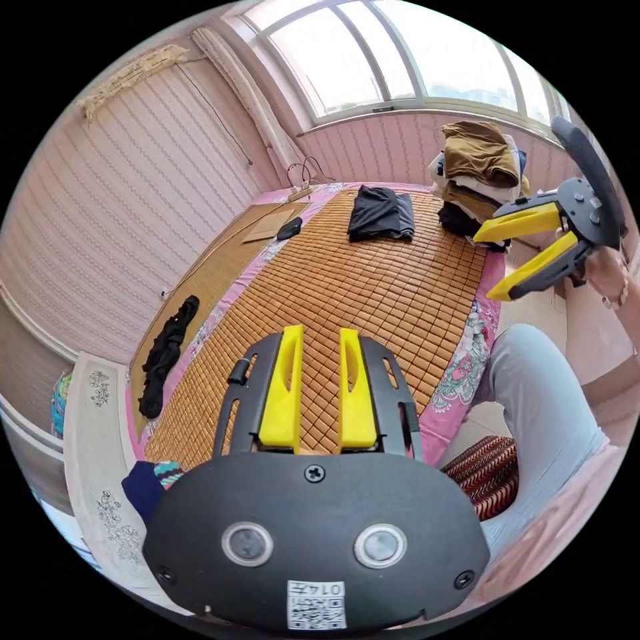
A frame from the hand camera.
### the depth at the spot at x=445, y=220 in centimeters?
About 62 centimetres

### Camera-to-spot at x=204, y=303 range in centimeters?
About 112 centimetres

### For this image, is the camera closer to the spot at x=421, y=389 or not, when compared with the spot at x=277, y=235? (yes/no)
Yes

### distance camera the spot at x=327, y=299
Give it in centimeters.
About 73 centimetres

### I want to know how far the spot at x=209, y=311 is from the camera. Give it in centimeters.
About 104 centimetres

